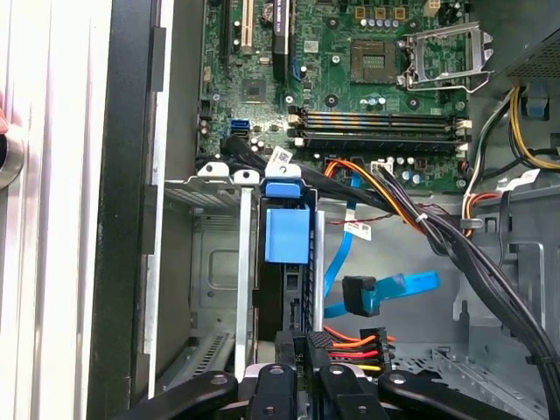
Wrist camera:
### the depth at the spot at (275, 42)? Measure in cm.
Roughly 25.1 cm.

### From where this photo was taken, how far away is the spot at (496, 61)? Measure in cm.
Approximately 28.6 cm.

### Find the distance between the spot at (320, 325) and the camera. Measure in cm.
The depth is 17.6 cm.

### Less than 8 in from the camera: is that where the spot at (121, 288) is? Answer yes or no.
Yes

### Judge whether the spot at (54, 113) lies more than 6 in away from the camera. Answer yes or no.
Yes

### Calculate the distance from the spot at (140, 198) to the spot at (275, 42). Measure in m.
Close to 0.164 m.

